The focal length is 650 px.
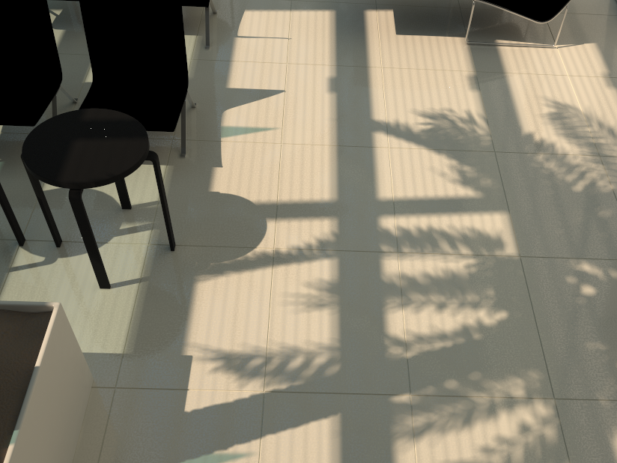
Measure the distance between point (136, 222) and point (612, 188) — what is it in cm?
345

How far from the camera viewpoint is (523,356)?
12.4 ft

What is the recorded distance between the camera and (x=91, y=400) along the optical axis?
3485mm

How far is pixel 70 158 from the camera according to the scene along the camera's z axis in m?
3.75

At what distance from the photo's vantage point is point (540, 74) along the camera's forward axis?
606 cm

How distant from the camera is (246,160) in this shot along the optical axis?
16.6 feet

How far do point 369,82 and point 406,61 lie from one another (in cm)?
50

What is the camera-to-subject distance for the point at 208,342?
3.80 m

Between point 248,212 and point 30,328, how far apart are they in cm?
187

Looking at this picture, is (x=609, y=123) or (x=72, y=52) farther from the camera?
(x=72, y=52)

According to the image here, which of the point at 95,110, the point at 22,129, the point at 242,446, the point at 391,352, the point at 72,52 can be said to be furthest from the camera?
the point at 72,52

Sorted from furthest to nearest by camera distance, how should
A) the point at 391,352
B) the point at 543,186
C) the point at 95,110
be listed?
the point at 543,186 > the point at 95,110 > the point at 391,352

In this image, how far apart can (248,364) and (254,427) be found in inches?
16.5

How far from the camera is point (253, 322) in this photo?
391 cm

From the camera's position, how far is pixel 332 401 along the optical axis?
138 inches

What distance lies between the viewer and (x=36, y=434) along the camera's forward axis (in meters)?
2.79

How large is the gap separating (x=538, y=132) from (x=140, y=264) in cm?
329

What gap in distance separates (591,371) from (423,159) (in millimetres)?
2106

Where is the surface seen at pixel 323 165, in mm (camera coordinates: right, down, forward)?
(111, -471, 5036)

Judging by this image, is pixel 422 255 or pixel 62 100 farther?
pixel 62 100

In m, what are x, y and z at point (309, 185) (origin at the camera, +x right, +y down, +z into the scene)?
(0.01, -0.32, 4.87)

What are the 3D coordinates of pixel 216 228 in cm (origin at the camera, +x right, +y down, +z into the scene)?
(-62, -2, 451)

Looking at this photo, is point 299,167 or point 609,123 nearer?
point 299,167
